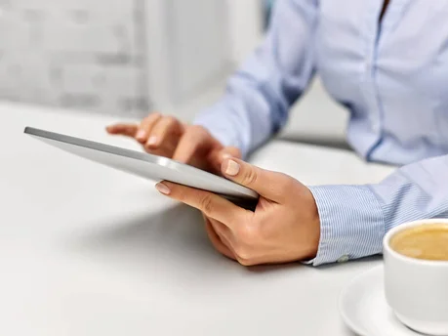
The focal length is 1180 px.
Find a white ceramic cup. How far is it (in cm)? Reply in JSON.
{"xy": [442, 286], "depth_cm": 90.0}
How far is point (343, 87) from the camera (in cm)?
142.8
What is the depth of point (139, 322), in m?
0.975
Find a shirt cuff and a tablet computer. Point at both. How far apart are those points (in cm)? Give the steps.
Shirt cuff: at (347, 223), depth ≈ 108.1 cm
Tablet computer: at (145, 164), depth ≈ 98.0 cm
Difference across the image ≈ 18.0 cm
Depth difference = 108.1 − 98.0 = 10.1 cm
Total distance = √(difference across the image² + depth difference²) = √(18.0² + 10.1²) = 20.6 cm
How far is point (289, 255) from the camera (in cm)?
107.1
